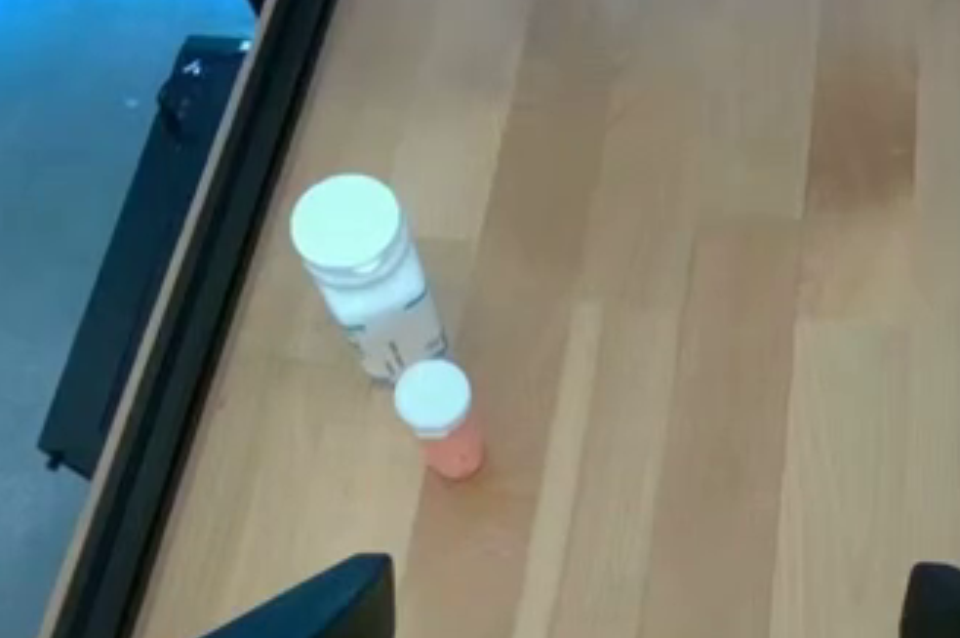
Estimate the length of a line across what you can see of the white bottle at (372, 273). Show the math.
Real size ≈ 3.5 cm
Edges: (326, 298), (414, 252)
Size in pixels = √((414 − 326)² + (298 − 252)²) = 99 px
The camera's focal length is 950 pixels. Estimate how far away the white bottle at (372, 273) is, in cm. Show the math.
Depth = focal length × real size / size in pixels = 950 × 3.5 / 99 = 33.6 cm
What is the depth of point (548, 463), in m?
0.383
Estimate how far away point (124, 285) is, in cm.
83.2
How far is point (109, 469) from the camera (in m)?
0.374
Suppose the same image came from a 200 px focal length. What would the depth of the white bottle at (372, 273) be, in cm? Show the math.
Depth = focal length × real size / size in pixels = 200 × 3.5 / 99 = 7.1 cm
